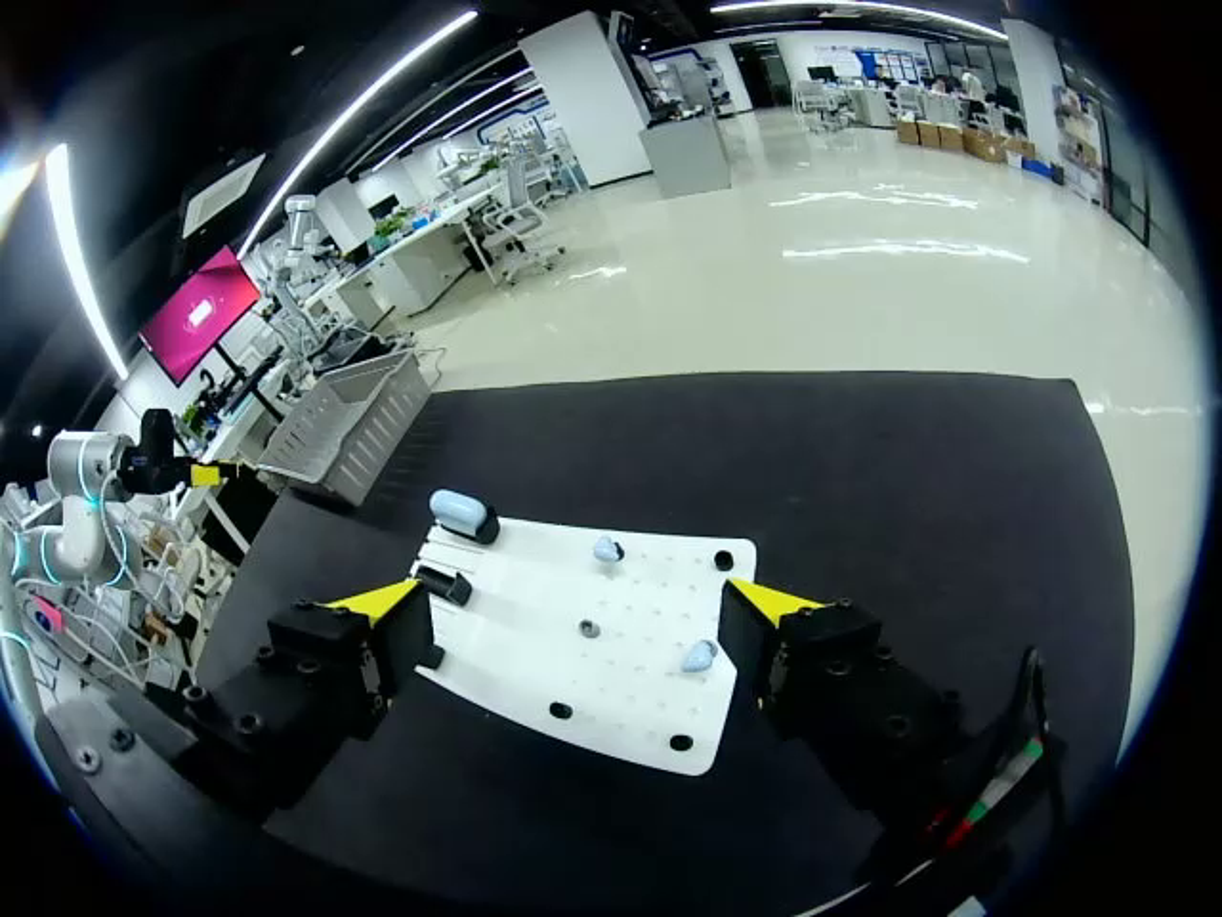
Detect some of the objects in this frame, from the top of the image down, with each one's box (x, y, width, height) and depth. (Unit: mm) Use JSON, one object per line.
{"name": "office chair", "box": [523, 147, 46, 61], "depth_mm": 4455}
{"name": "office chair", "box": [483, 157, 82, 128], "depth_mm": 2868}
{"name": "gray plastic basket", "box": [258, 352, 172, 154], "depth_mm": 646}
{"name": "light blue plastic piece", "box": [430, 489, 57, 48], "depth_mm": 308}
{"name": "white perforated board", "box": [412, 518, 344, 258], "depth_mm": 256}
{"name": "light blue plastic piece", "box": [594, 535, 28, 27], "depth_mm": 265}
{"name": "light blue plastic piece", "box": [682, 640, 36, 32], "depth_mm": 190}

